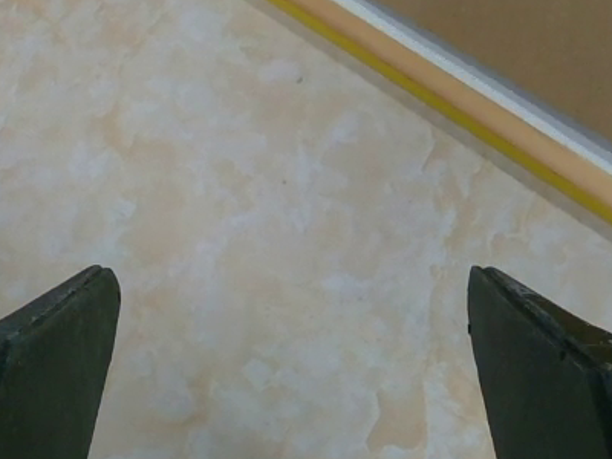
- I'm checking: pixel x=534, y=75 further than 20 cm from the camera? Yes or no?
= Yes.
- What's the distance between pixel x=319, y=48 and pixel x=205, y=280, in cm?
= 15.5
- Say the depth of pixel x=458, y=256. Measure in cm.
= 35.5
